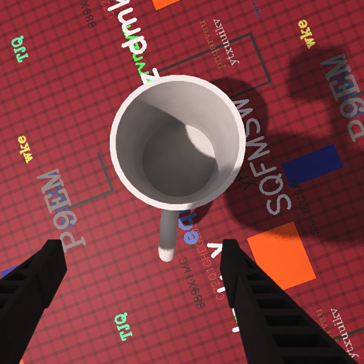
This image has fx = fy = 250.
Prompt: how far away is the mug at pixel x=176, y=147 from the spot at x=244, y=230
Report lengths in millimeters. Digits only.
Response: 91

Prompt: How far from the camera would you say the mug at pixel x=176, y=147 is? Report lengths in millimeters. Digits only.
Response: 215

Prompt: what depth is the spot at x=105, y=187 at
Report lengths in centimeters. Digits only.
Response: 21.8

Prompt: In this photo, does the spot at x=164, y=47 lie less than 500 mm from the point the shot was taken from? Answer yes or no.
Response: Yes.

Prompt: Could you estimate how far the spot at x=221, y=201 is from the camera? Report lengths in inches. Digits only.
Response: 8.6

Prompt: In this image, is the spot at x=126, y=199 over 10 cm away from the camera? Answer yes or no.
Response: Yes.

